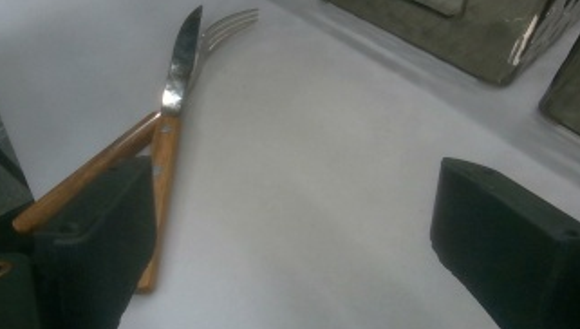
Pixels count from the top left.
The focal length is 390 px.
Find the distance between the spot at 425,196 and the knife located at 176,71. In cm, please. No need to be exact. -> 16 centimeters.
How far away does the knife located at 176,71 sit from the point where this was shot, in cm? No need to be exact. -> 24 centimeters.
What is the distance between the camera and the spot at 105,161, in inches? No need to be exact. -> 8 inches.
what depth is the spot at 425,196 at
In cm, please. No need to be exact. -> 20 centimeters.
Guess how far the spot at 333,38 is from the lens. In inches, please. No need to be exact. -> 11 inches.
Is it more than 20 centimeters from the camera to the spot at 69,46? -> Yes.
